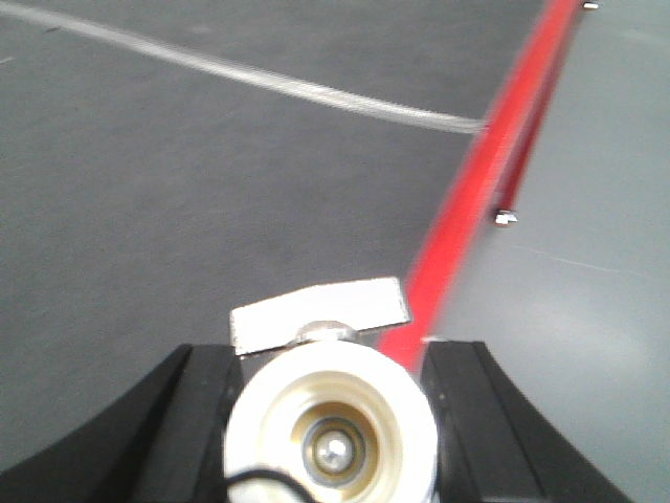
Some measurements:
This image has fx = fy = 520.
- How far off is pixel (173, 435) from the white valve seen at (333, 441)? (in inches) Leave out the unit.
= 1.4
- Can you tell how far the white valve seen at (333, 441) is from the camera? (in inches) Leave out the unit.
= 4.3
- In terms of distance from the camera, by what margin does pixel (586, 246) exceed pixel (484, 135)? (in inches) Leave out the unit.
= 30.9
